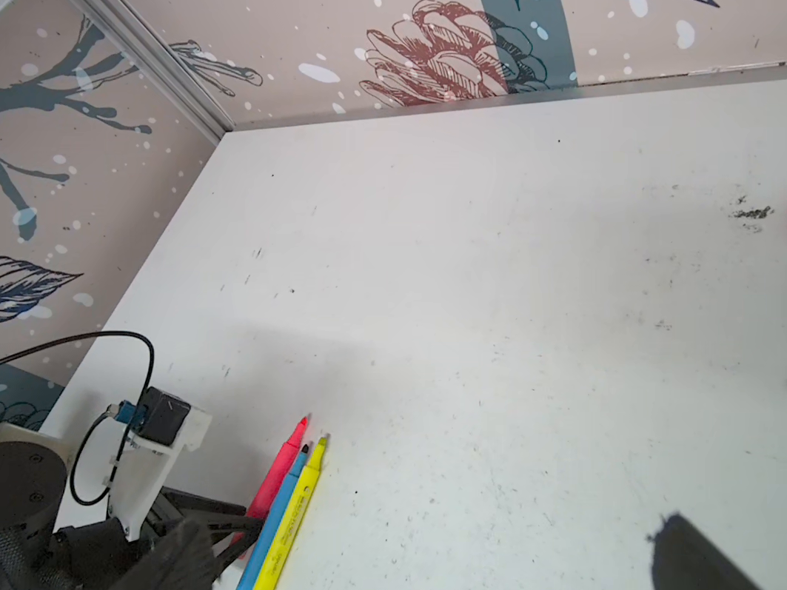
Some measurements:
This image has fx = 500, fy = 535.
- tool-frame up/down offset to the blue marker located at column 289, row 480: Down: 272 millimeters.
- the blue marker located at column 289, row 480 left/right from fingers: Left: 122 millimeters.
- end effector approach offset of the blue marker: 246 millimeters.
